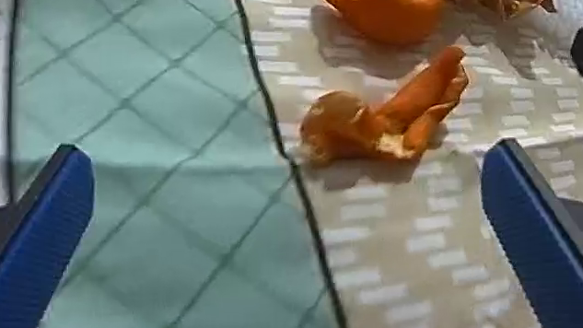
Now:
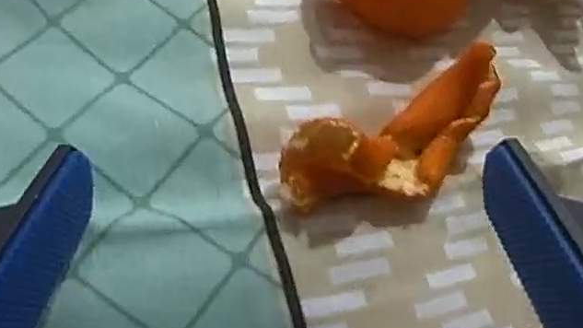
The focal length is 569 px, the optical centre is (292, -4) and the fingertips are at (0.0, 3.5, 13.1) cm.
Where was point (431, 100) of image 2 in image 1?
[413, 91]
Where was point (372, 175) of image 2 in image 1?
[372, 138]
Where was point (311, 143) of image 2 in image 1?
[327, 111]
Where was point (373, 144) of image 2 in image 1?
[372, 116]
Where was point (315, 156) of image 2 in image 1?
[328, 122]
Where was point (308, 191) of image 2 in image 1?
[324, 147]
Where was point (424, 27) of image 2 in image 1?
[407, 37]
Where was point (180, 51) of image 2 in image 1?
[218, 45]
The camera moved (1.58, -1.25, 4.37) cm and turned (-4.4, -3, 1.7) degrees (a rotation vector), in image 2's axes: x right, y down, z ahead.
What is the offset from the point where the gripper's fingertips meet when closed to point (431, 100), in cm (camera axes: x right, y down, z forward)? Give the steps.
Same point in image 1: (413, 91)
Lens distortion: small
Corrected for the turn = (413, 91) rotated by (4.4, 3, -1.7) degrees = (445, 43)
Shift in y = 43 - 100 = -57 px
Pixels from centre = 43 - (-4) = 47 px
Depth = (focal length * move down - pixels from centre * move ahead) / shift = (569 * (-1.25) - 47 * 4.37) / (-57) = (-711.25 - 205.39) / (-57) = -916.64 / (-57) = 16.1 cm
Right of the camera ~ 4.1 cm
Down from the camera ~ 3.0 cm
From the fingertips = (right, down, depth) - fingertips = (4.1, 3.0, 16.1) - (0.0, 3.5, 13.1) = (4.1, -0.5, 3.0) cm
If I closed now, would that point be between the fingertips? no
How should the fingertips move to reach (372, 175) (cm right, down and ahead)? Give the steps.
Same point in image 1: (372, 138)
Lens distortion: small
Corrected for the turn = (372, 138) rotated by (4.4, 3, -1.7) degrees = (405, 91)
Shift in y = 91 - 175 = -84 px
Pixels from centre = 91 - (-4) = 95 px
Depth = (focal length * move down - pixels from centre * move ahead) / shift = (569 * (-1.25) - 95 * 4.37) / (-84) = (-711.25 - 415.15) / (-84) = -1126.4 / (-84) = 13.4 cm
Right of the camera ~ 2.0 cm
Down from the camera ~ 4.4 cm
From the fingertips = (right, down, depth) - fingertips = (2.0, 4.4, 13.4) - (0.0, 3.5, 13.1) = (2.0, 0.9, 0.3) cm
If I closed now, would that point be between the fingertips? maybe
